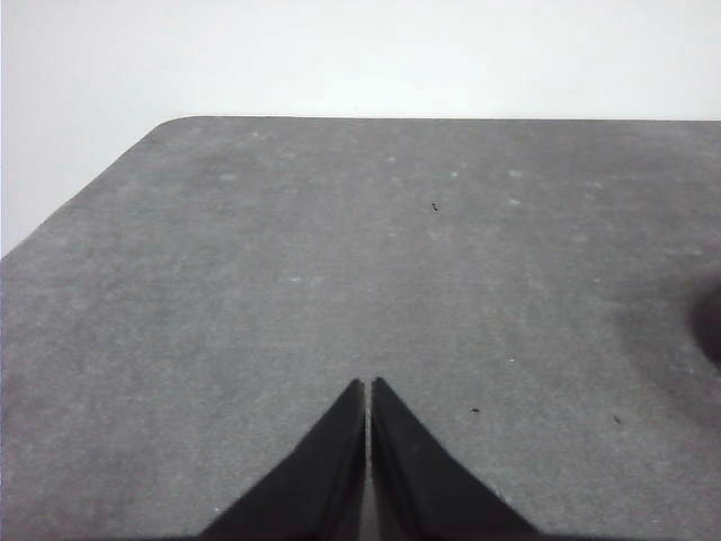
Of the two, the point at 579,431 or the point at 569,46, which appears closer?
the point at 579,431

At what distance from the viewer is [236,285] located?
0.363 metres

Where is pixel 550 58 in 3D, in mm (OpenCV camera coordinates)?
(234, -275, 663)

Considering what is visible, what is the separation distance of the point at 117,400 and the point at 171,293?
97mm

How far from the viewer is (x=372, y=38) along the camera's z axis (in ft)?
2.124

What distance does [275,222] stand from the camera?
0.446 meters

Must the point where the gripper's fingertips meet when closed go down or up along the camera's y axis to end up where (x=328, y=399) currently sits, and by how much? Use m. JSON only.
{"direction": "down", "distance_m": 0.039}

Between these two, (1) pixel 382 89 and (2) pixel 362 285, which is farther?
(1) pixel 382 89

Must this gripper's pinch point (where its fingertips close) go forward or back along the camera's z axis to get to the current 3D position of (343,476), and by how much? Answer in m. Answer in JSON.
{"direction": "back", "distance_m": 0.038}

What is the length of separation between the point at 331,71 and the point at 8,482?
0.575 metres

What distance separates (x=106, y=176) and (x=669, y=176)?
58.5 cm

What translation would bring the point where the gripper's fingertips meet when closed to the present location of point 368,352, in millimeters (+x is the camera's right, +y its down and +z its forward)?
(-1, 19, 183)

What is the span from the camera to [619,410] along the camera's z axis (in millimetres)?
270

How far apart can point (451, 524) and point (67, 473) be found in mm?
232

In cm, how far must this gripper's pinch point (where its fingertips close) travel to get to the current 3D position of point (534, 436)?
16.4

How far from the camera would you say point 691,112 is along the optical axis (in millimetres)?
704

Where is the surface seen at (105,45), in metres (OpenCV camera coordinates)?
(-0.330, -0.283, 0.644)

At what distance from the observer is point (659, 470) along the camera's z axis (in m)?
0.240

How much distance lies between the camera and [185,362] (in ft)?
0.975

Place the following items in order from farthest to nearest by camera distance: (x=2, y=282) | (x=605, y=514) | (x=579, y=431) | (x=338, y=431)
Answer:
(x=2, y=282) → (x=579, y=431) → (x=605, y=514) → (x=338, y=431)

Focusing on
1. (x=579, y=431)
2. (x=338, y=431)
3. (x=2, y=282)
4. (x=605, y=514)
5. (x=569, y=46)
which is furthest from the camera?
(x=569, y=46)

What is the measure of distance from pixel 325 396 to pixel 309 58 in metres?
0.514

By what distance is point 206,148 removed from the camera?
0.600 m

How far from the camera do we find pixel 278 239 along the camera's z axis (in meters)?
0.421

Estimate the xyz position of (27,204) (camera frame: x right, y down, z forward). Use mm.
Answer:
(-498, -97, 750)

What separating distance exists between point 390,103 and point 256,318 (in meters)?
0.452
